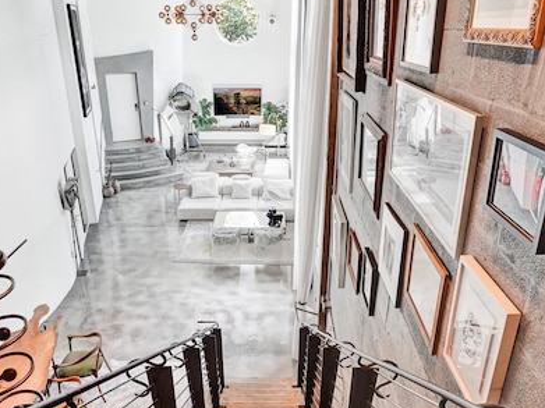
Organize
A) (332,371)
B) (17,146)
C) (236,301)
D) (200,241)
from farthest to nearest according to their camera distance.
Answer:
(200,241)
(236,301)
(17,146)
(332,371)

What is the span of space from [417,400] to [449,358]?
0.60m

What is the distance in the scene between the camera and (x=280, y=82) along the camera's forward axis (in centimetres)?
1451

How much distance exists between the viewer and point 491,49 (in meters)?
1.27

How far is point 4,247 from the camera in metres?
4.59

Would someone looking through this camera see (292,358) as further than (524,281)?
Yes

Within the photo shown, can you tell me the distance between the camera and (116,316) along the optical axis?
6.04 meters

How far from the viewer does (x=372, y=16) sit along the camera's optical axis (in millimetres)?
2426

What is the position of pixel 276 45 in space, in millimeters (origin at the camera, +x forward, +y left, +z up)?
(14130, -112, 5001)

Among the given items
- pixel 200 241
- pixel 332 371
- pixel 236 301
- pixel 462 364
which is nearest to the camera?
pixel 462 364

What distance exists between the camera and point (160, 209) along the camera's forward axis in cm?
964

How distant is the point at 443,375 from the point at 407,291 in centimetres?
42

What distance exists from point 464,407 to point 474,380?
409 millimetres

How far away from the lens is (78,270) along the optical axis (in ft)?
23.1

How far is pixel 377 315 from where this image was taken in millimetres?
2597

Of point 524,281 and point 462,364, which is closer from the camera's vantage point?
point 524,281

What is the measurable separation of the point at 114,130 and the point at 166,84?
6.98ft

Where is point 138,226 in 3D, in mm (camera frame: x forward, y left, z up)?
(8832, 2681, -446)

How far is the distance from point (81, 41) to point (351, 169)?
720 centimetres

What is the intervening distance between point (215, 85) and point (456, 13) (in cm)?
1355

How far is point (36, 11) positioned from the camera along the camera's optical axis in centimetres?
600

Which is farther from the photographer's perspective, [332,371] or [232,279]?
[232,279]

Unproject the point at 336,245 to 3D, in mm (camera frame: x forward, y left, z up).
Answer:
(3956, -559, -369)
